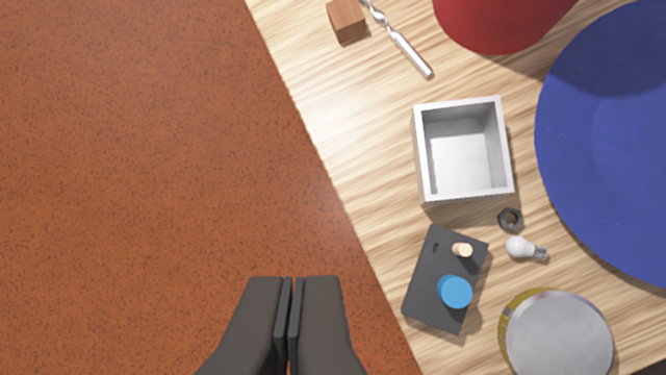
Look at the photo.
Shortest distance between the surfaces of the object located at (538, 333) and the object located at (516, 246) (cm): 2.4
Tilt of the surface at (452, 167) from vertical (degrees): 90
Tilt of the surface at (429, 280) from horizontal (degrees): 0
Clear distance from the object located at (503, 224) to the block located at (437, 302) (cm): 2.1
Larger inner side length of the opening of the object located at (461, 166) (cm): 7.3
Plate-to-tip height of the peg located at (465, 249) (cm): 3.2
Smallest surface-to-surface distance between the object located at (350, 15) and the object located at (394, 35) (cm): 0.6
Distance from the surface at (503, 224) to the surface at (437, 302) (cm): 9.3
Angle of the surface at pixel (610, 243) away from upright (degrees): 73
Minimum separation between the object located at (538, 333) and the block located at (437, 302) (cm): 3.3
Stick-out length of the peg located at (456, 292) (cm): 2.7
